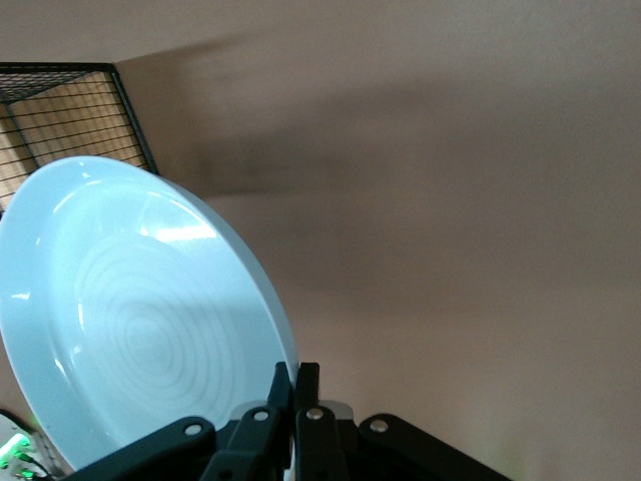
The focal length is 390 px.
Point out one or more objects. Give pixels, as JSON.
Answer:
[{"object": "wire-ended wooden tray", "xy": [65, 119]}]

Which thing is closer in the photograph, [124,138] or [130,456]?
[130,456]

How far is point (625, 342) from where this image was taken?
41.6 cm

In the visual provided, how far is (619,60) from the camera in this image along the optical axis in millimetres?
318

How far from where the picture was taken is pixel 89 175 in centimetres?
16.7

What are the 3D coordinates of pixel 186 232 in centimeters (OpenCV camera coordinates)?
(-5.7, -0.4, 16.1)

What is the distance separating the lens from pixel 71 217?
184mm

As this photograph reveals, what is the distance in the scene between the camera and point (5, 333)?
0.21 m

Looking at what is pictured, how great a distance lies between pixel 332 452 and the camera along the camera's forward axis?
0.09m

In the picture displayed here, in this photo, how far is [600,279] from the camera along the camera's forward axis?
1.300ft

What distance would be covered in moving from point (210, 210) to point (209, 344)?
61 mm

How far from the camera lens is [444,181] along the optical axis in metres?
0.40

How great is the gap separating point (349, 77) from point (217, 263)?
298 millimetres

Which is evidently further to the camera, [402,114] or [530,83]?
[402,114]

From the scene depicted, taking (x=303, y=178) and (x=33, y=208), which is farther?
(x=303, y=178)

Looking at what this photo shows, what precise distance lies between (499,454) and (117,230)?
581 mm

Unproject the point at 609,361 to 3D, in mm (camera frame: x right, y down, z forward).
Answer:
(321, 134, 431)
